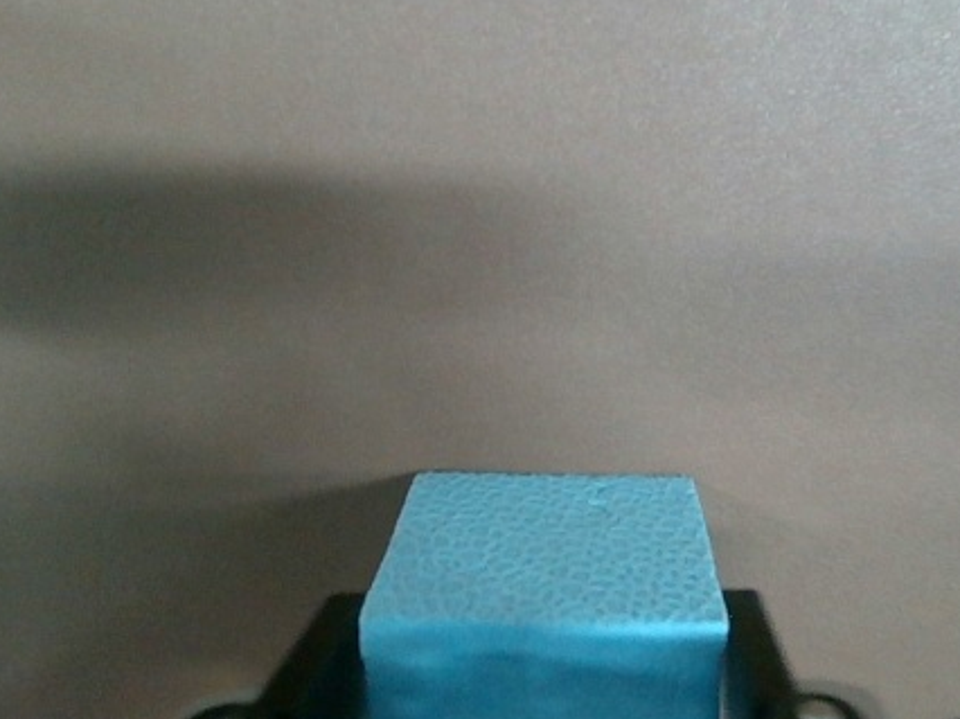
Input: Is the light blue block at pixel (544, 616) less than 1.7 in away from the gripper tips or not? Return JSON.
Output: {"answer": true}
